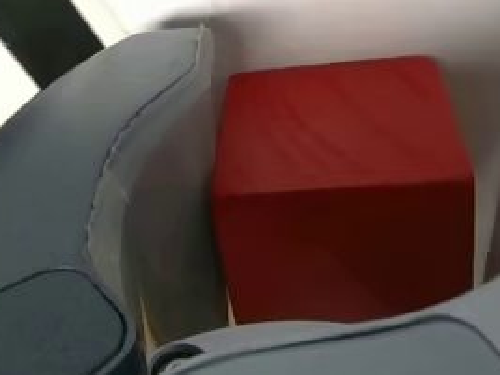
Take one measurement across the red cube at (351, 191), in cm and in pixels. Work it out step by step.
Real size ≈ 3.9 cm
Opposite edges: (214, 204), (472, 180)
Size in the image = sqrt((472 - 214)^2 + (204 - 180)^2) = 259 px
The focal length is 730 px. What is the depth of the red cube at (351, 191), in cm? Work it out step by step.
Distance = focal length * real size / size in the image = 730 * 3.9 / 259 = 11.0 cm
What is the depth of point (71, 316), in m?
0.071
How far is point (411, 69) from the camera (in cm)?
13.5
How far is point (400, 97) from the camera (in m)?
0.127
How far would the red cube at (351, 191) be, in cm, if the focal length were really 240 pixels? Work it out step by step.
Distance = focal length * real size / size in the image = 240 * 3.9 / 259 = 3.6 cm
